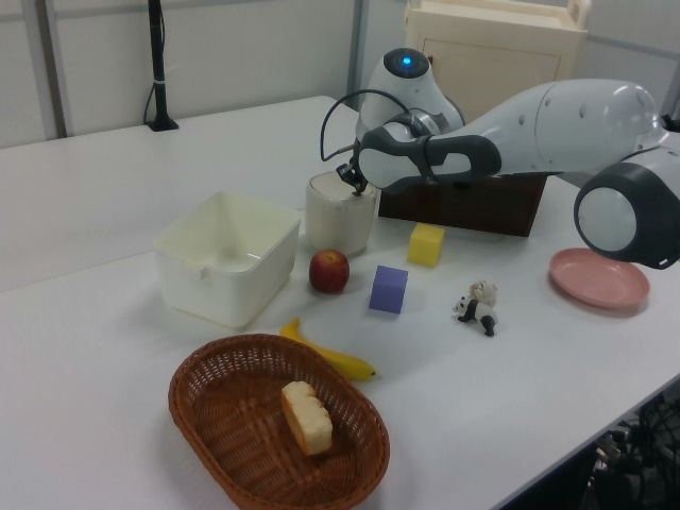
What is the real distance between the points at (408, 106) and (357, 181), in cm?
27.0
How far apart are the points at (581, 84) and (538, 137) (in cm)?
7.5
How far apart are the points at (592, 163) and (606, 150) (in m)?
0.029
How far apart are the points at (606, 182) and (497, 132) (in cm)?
18.0
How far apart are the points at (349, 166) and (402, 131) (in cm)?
24.8
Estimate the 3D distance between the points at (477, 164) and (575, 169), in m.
0.119
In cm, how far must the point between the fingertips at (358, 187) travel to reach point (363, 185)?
2.1
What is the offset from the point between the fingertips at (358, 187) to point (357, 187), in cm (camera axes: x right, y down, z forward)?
-0.3, 0.2, -2.2
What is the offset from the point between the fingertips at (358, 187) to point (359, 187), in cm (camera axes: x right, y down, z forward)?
0.1, 0.2, -2.3
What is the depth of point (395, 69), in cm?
95.8
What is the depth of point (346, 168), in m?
1.184
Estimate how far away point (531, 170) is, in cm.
81.5
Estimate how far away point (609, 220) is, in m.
0.650
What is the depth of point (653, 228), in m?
0.632
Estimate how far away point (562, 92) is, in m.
0.749
